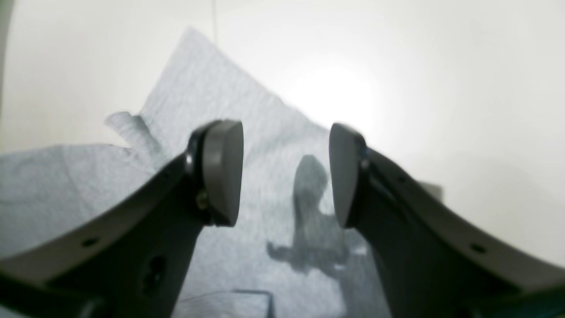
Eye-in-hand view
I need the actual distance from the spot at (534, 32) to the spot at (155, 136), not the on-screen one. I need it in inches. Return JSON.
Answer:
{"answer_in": 13.2}
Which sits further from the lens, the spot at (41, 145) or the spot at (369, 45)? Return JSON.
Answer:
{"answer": "spot at (41, 145)"}
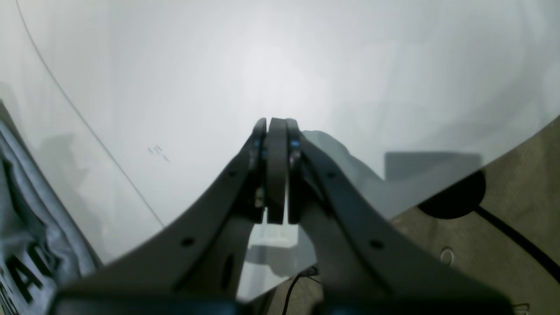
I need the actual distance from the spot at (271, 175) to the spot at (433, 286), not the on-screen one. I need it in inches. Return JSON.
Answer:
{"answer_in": 2.2}
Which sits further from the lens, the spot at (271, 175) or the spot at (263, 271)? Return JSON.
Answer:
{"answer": "spot at (263, 271)"}
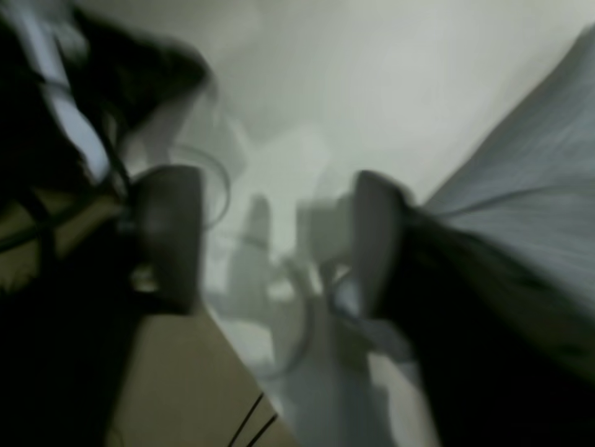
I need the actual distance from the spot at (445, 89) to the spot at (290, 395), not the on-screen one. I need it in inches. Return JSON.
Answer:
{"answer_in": 8.5}
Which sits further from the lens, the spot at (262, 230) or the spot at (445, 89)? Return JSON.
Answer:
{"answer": "spot at (262, 230)"}
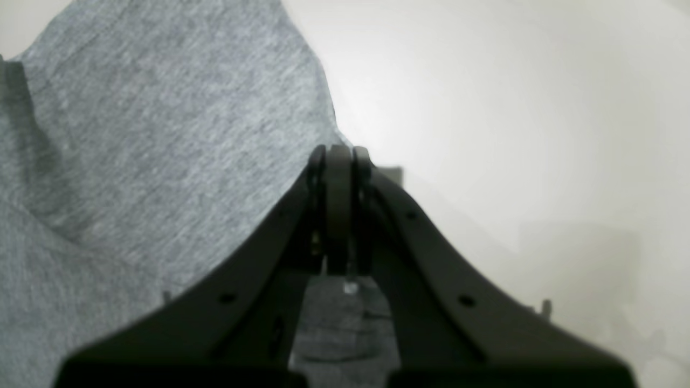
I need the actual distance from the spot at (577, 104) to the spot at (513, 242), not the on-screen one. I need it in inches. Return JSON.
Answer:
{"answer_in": 2.6}
